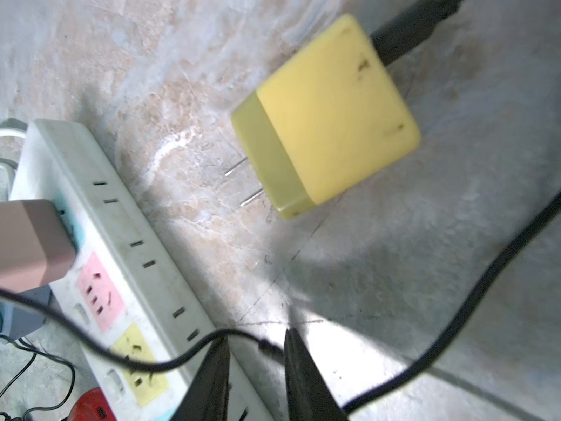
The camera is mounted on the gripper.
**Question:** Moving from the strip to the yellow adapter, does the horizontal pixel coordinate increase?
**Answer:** Yes.

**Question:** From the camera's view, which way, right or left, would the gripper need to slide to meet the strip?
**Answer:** Left.

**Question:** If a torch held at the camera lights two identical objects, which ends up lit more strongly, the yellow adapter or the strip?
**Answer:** The yellow adapter.

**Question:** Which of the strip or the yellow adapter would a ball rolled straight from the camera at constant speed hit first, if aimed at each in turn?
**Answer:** The yellow adapter.

